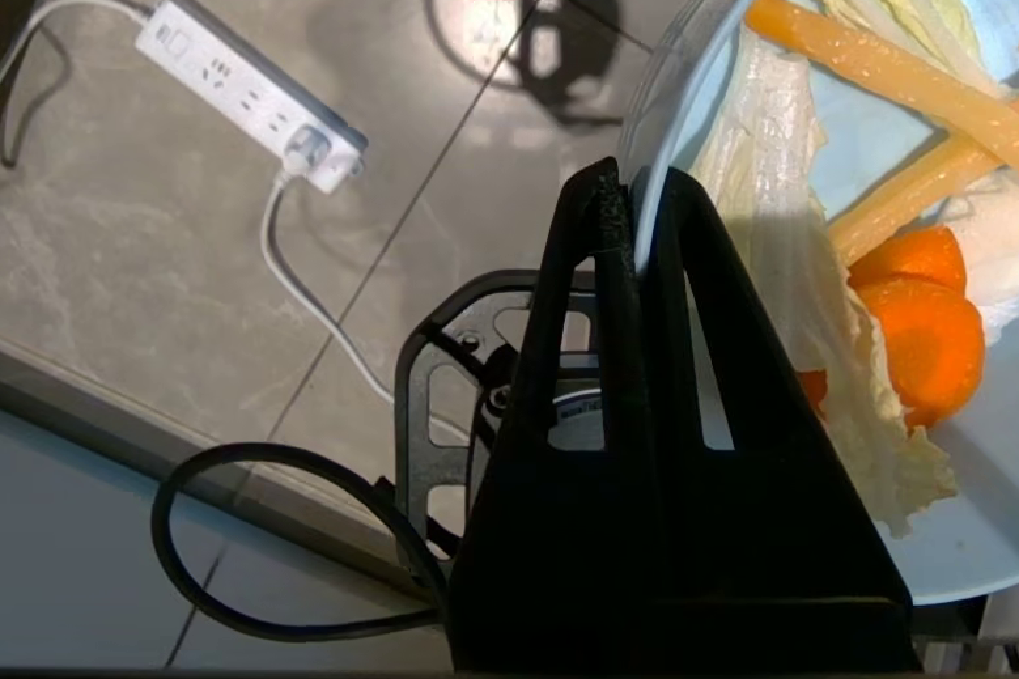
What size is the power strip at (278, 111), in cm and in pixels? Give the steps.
Actual size ≈ 21.7 cm
Endpoints: (152, 14), (358, 173)
Apparent size = √((358 - 152)² + (173 - 14)²) = 260 px
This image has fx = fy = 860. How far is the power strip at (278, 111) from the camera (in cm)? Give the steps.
Distance = focal length · actual size / apparent size = 860 · 21.7 / 260 = 71.8 cm
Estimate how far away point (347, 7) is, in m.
0.748
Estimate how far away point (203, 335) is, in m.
0.880
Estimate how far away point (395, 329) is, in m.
0.880
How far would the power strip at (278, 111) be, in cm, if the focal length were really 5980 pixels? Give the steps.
Distance = focal length · actual size / apparent size = 5980 · 21.7 / 260 = 499.1 cm
